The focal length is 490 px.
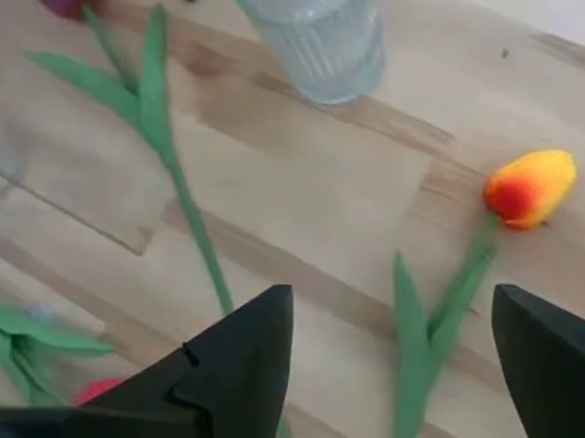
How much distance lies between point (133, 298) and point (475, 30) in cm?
24.9

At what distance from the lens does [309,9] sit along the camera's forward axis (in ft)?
0.651

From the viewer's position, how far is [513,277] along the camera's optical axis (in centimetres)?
24.1

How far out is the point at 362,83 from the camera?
0.261m

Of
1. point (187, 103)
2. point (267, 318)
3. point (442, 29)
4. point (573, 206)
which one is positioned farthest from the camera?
point (187, 103)

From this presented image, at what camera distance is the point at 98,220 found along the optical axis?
1.034 ft

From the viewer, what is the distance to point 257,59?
299 millimetres

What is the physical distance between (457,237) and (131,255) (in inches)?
7.48

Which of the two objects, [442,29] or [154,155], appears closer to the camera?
[442,29]

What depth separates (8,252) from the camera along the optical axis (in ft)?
1.084

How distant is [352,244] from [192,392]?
0.207 m

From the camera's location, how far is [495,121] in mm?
252

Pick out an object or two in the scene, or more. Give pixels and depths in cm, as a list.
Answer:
- orange-yellow tulip (531, 185): 22.7 cm

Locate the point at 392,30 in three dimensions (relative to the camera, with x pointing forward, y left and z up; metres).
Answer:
(0.275, -0.057, 0.107)

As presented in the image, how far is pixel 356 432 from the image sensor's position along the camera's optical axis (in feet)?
0.819

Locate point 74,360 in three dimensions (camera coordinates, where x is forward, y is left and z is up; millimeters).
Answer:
(305, 127, -84)

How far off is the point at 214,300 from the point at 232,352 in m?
0.216

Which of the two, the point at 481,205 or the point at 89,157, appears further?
the point at 89,157
